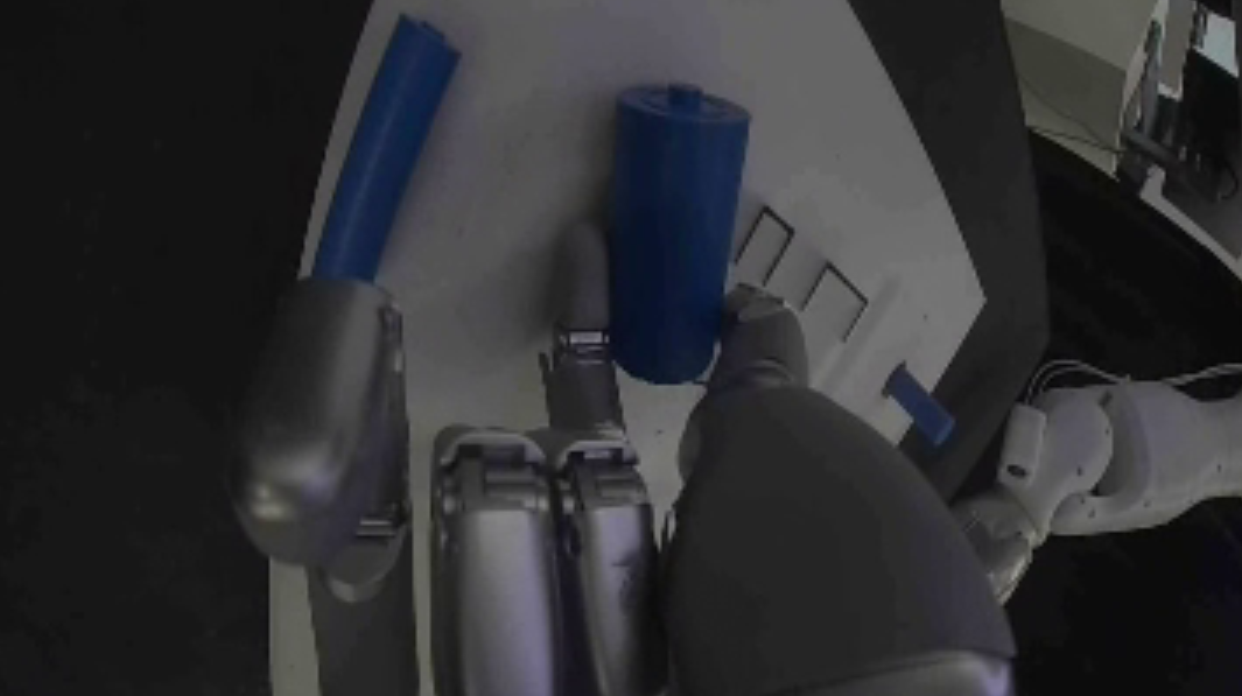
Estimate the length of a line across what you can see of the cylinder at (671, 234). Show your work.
True span ≈ 3.1 cm
Opposite edges: (606, 228), (732, 240)
Span in the image = √((732 − 606)² + (240 − 228)²) = 127 px
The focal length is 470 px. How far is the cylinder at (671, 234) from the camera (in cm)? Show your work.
Distance = focal length × true span / span in the image = 470 × 3.1 / 127 = 11.5 cm
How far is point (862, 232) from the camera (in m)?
0.20
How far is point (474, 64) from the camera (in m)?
0.10
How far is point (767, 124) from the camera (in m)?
0.15
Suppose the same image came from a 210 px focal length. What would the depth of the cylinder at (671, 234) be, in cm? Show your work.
Distance = focal length × true span / span in the image = 210 × 3.1 / 127 = 5.1 cm
